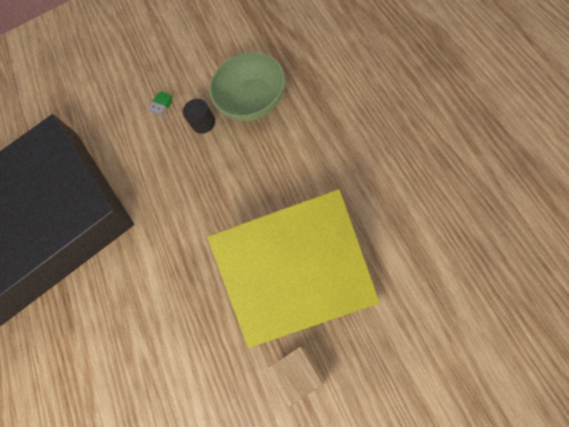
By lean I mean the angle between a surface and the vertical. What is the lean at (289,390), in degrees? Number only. 90
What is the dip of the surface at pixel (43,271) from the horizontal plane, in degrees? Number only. 90
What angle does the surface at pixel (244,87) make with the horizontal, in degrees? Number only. 1
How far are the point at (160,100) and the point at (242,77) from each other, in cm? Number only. 10.7
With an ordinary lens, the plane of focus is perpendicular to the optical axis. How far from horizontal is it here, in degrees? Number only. 22
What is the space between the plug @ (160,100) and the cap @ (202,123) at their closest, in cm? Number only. 3.9
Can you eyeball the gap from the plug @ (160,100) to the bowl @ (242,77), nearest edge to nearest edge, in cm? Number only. 6.2
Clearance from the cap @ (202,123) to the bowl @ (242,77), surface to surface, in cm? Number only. 0.7
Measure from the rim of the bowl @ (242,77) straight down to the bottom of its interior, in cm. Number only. 2.6
